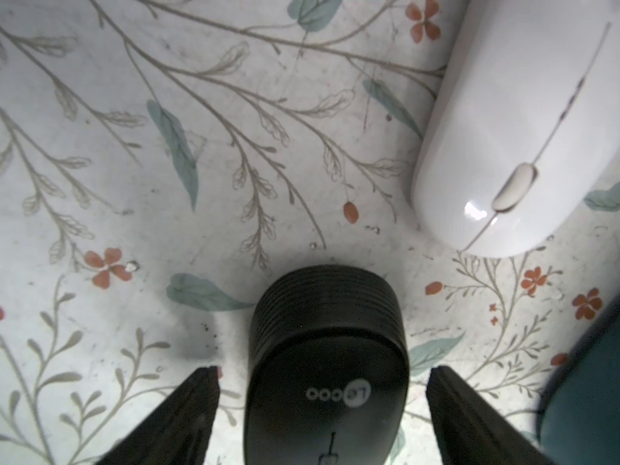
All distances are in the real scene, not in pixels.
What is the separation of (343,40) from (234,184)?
61 mm

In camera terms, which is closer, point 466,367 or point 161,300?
point 161,300

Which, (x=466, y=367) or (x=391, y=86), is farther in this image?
(x=466, y=367)

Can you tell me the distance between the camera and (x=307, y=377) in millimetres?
79

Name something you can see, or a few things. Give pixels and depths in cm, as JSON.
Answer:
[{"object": "black mouse", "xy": [326, 386], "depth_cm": 8.0}, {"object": "white mouse", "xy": [527, 132], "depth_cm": 7.5}]

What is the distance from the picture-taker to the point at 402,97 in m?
0.10

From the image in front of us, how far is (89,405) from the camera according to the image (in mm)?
105

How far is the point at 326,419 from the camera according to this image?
8.3cm

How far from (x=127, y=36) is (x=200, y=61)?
0.02 metres

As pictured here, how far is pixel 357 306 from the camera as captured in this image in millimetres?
82

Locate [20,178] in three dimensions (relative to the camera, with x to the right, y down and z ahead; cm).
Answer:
(-9.3, -1.7, 8.8)

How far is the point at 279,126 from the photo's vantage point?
93mm

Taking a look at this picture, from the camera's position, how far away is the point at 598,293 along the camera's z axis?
123 millimetres

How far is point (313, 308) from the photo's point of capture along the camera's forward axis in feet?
0.27

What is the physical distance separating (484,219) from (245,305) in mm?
92

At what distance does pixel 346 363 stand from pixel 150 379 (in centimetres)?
8.1

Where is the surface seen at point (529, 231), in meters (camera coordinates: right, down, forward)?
(0.078, 0.000, 0.089)

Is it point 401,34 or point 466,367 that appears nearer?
point 401,34
